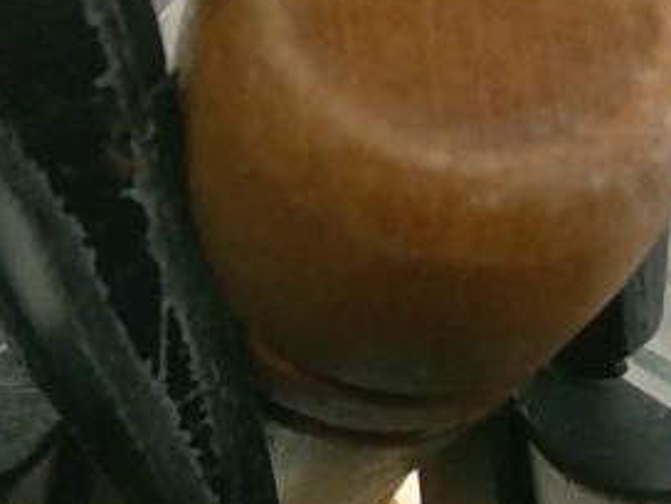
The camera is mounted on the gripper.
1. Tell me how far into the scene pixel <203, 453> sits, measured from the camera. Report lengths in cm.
6.6 centimetres
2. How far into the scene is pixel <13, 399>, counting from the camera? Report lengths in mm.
88 millimetres
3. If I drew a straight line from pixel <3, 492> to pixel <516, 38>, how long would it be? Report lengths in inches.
1.5 inches
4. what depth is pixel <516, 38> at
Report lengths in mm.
50 millimetres
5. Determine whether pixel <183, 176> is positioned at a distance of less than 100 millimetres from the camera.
yep
